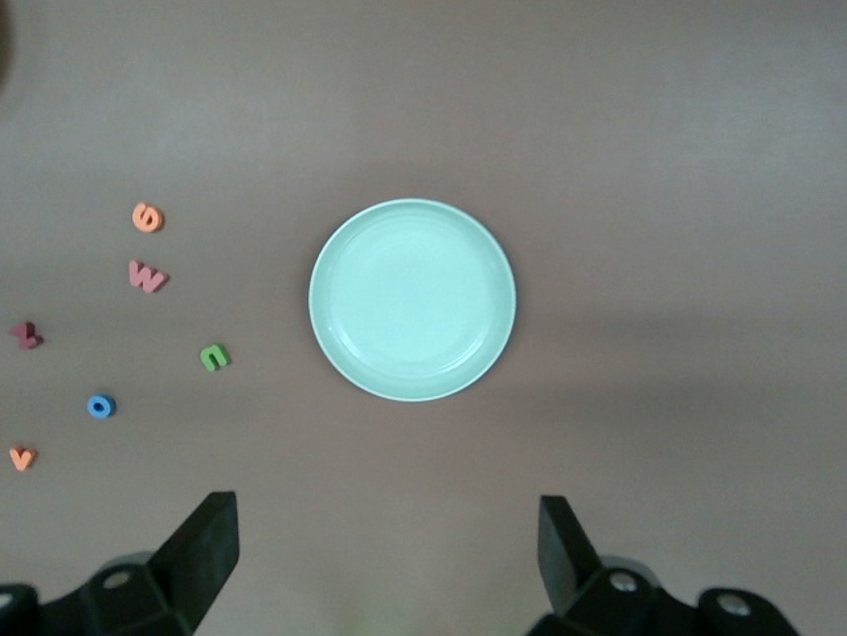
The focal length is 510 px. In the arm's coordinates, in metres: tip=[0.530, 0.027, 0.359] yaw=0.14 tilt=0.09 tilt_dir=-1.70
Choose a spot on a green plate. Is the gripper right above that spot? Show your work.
Green plate: at (412, 301)
Where the gripper would land: (420, 307)
Offset right in the image ≈ -0.008 m
Offset up in the image ≈ 0.006 m
Image right, in the arm's axes = (cos(yaw), sin(yaw)) = (cos(0.14), sin(0.14)) = (0.990, 0.140)
Image up, in the arm's axes = (-sin(yaw), cos(yaw)) = (-0.140, 0.990)
Move = offset right × image right + offset up × image up = -0.008 × (0.990, 0.140) + 0.006 × (-0.140, 0.990) = (-0.009, 0.005) m
New position = tip + move = (0.530, 0.027) + (-0.009, 0.005) = (0.521, 0.032) m
Length of the move = √((-0.009)² + 0.005²) = 0.010 m
Lined up (within 0.02 m)? 0.010 < 0.02, so yes
